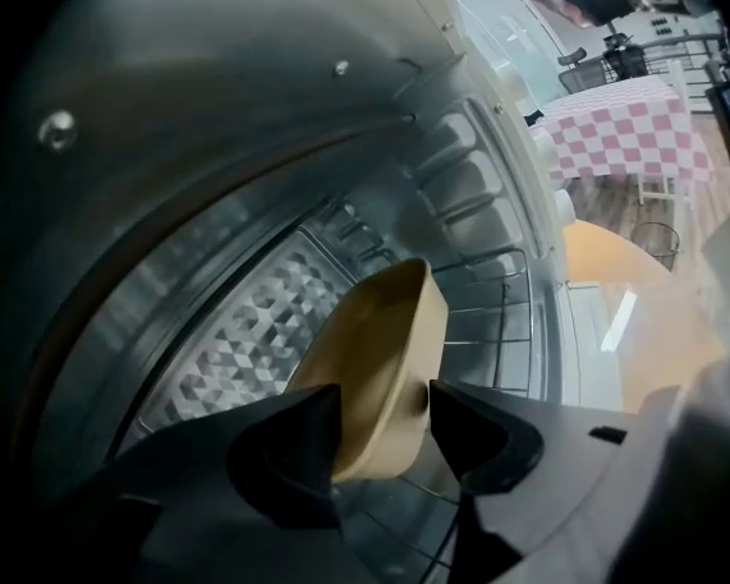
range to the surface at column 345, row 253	253 millimeters
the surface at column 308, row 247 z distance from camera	249 millimeters
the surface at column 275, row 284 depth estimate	215 millimeters
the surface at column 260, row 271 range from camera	207 millimeters
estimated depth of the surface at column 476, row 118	85 millimeters
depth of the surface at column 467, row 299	205 millimeters
